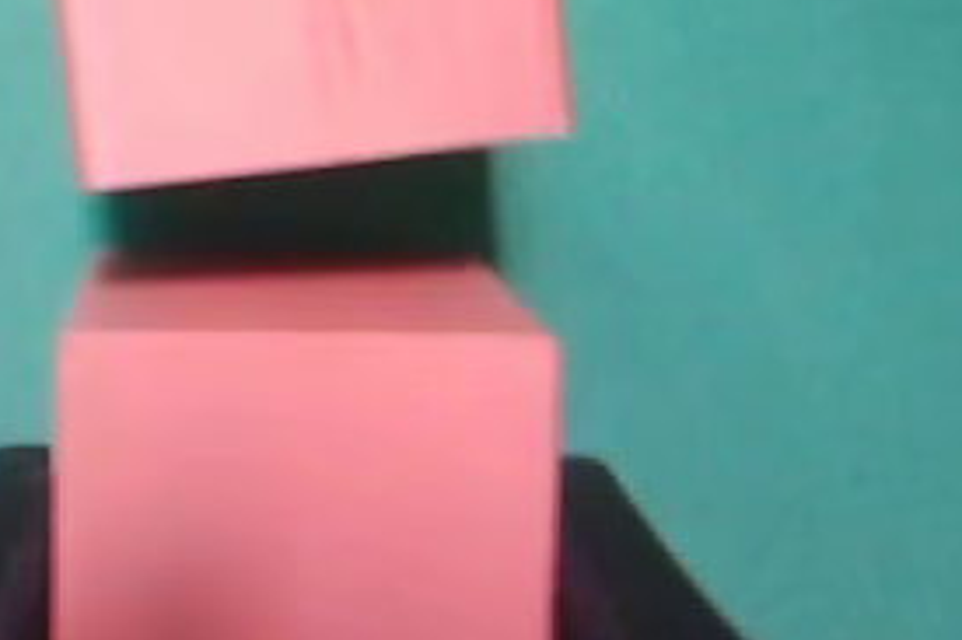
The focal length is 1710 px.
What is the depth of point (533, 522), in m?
0.10
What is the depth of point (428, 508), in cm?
10.0
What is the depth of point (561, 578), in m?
0.10
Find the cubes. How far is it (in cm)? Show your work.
Location: (302, 543)
Opposite edges: (50, 550), (557, 550)
Apparent span = 557 - 50 = 507 px
Actual span: about 2.9 cm
Distance = focal length * actual span / apparent span = 1710 * 2.9 / 507 = 9.8 cm
